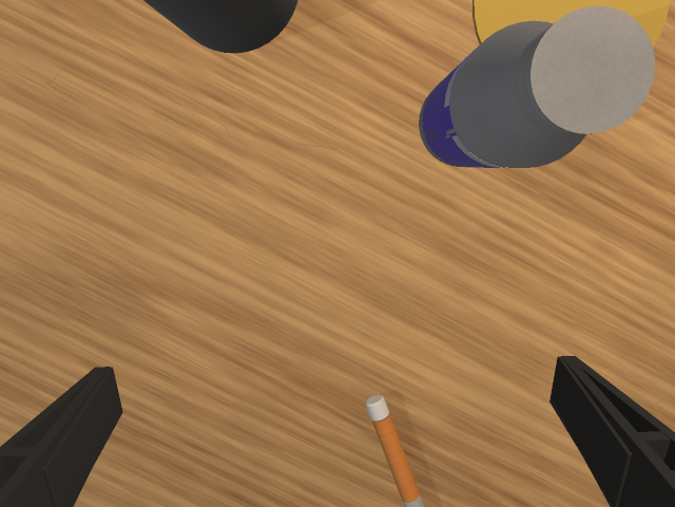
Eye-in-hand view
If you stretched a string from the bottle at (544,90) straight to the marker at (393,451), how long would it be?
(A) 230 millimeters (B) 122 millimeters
A

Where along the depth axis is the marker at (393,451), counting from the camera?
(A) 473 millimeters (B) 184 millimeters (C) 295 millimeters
C

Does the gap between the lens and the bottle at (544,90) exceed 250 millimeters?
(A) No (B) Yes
A

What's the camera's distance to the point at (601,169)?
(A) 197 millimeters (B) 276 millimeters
B

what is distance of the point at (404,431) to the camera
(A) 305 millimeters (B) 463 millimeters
A

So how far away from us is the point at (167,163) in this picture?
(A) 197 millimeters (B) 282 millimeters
B

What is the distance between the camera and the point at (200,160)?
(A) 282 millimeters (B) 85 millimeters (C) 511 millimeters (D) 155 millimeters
A

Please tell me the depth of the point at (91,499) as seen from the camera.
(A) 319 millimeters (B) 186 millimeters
A

